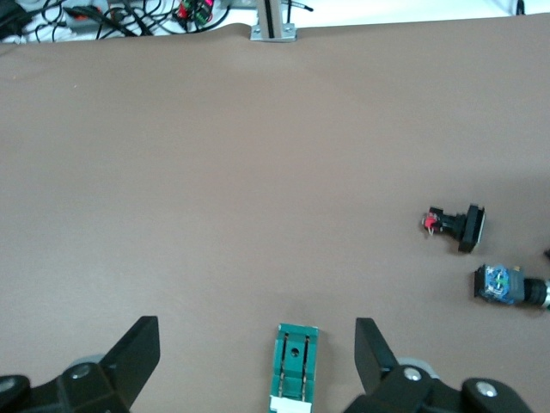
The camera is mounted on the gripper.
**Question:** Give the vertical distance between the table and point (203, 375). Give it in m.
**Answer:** Its height is 0.000m.

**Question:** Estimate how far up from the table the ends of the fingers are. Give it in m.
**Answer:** The tips are 0.233m up.

